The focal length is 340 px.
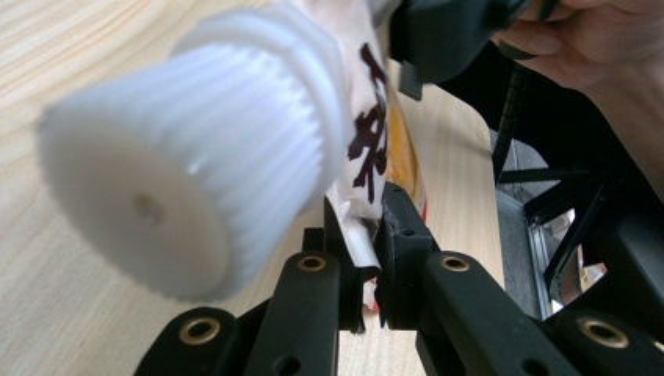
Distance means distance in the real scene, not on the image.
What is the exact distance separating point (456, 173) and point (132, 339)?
0.214m

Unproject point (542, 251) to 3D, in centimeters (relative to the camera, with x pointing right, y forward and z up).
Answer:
(82.8, 132.9, -24.8)

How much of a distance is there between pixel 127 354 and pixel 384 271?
95mm

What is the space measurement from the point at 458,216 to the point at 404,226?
15.2cm

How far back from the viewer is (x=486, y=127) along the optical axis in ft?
0.987

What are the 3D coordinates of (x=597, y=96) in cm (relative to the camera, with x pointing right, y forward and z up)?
(14.4, 18.3, 5.0)

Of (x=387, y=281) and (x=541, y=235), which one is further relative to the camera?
(x=541, y=235)

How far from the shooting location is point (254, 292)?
0.131 meters

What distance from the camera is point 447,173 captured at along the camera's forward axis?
240mm

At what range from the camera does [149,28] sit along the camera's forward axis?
19.9cm

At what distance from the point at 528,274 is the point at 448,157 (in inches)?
47.69

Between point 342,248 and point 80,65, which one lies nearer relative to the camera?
point 342,248

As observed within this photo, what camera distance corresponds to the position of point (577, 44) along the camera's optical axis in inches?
6.18

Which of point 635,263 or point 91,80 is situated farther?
point 635,263

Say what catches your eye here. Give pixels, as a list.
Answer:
- pouch (368,132)
- white ribbed cap (188,157)

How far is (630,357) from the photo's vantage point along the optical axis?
0.050 meters

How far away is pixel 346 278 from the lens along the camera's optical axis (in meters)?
0.078

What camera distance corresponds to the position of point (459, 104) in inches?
11.95
